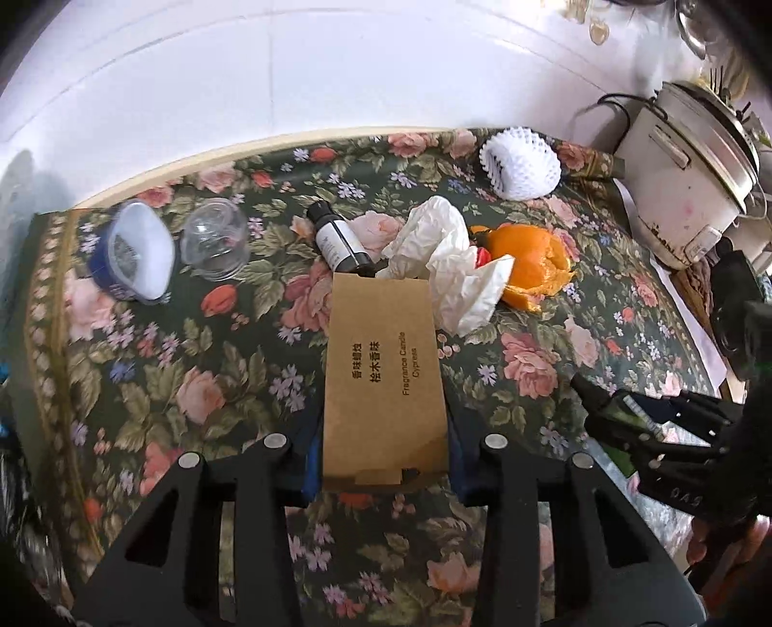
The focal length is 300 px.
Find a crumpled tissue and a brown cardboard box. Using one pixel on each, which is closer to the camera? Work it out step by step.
Crumpled tissue: pixel (449, 261), depth ≈ 15.9 cm
Brown cardboard box: pixel (384, 381), depth ≈ 8.7 cm
Compare the depths: 8.7 < 15.9
Closer: brown cardboard box
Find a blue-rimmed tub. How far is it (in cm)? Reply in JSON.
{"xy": [133, 258], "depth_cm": 14.6}
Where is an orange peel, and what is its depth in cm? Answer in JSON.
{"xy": [531, 265], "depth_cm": 18.8}
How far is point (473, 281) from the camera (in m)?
0.151
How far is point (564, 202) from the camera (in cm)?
32.7
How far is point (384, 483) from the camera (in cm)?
7.1
